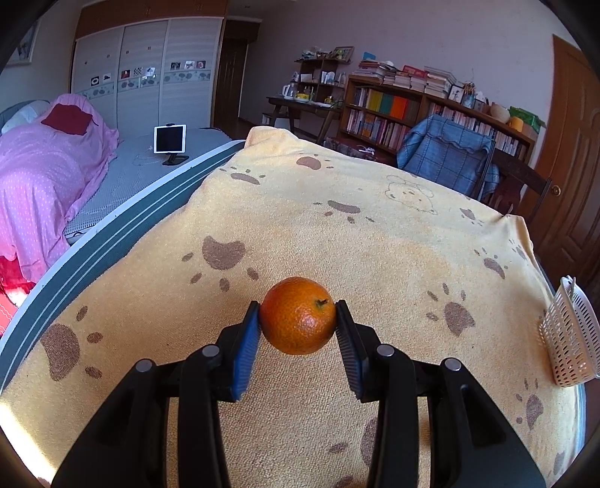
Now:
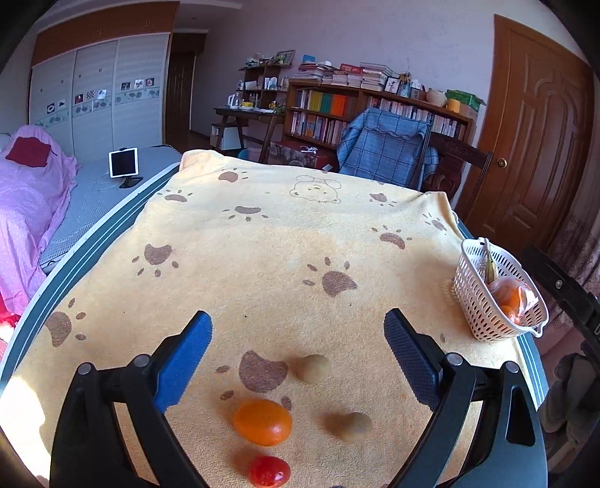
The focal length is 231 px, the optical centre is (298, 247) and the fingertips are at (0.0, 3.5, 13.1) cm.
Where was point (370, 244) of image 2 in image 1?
[478, 270]
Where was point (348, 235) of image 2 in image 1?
[458, 257]
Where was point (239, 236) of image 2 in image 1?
[344, 243]
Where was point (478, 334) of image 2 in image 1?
[560, 379]
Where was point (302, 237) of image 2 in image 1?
[417, 254]
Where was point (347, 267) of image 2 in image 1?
[463, 298]
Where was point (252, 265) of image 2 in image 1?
[367, 288]
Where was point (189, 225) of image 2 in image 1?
[272, 216]
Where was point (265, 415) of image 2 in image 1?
out of view
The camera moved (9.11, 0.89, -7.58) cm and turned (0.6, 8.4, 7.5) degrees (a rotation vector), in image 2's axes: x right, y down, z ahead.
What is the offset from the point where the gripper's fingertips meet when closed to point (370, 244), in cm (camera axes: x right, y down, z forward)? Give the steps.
In image 1: (478, 270)
Lens distortion: too large to triangulate
Estimated depth ≈ 34.2 cm
Right of the camera ≈ 11.1 cm
Down from the camera ≈ -0.5 cm
From the fingertips = (right, down, depth) − fingertips = (11.1, -0.5, 34.2) − (0.0, 3.5, 13.1) = (11.1, -4.0, 21.1) cm
Would closing now pinch that exact spot? no
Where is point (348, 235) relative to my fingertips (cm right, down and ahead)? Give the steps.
In image 1: (458, 257)
Lens distortion: too large to triangulate
Estimated depth ≈ 34.9 cm
Right of the camera = (x − centre x) × depth ÷ focal length = (348 − 298) × 34.9 ÷ 231 = 7.6 cm
Down from the camera = (y − centre y) × depth ÷ focal length = (235 − 247) × 34.9 ÷ 231 = -1.8 cm
From the fingertips = (right, down, depth) − fingertips = (7.6, -1.8, 34.9) − (0.0, 3.5, 13.1) = (7.6, -5.3, 21.8) cm
Would closing now pinch that exact spot? no
